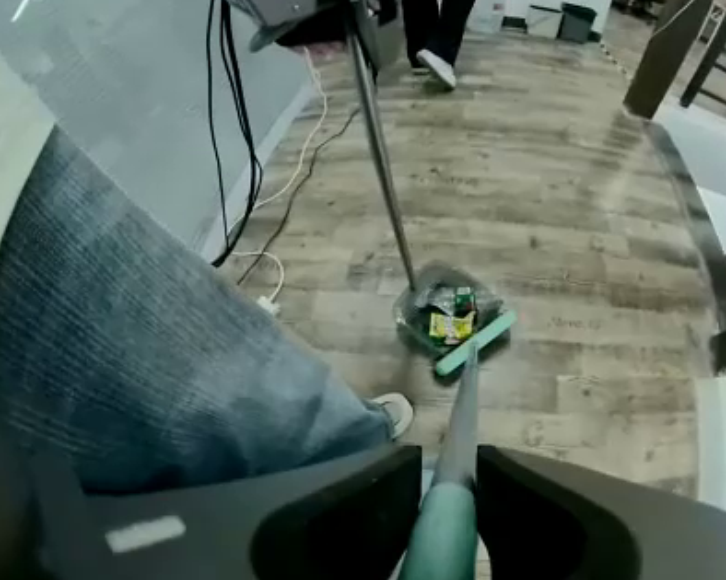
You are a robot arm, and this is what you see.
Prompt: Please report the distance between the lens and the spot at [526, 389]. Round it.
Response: 62 cm

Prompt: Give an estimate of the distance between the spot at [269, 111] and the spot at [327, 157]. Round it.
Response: 48 cm

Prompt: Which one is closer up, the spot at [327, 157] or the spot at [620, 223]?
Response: the spot at [620, 223]

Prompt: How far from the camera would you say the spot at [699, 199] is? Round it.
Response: 63 cm

